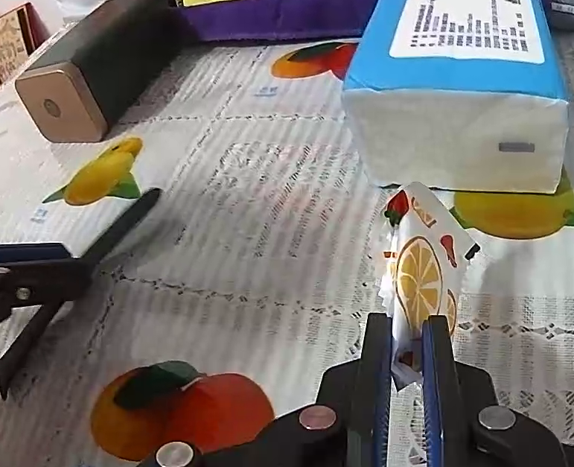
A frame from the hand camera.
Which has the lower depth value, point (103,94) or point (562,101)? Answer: Point (562,101)
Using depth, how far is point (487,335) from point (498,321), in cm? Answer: 0.7 cm
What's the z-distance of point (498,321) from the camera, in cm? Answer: 15.0 cm
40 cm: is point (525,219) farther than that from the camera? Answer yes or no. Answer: No
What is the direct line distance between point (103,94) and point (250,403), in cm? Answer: 24.4 cm
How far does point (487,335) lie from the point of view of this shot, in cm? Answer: 14.8 cm
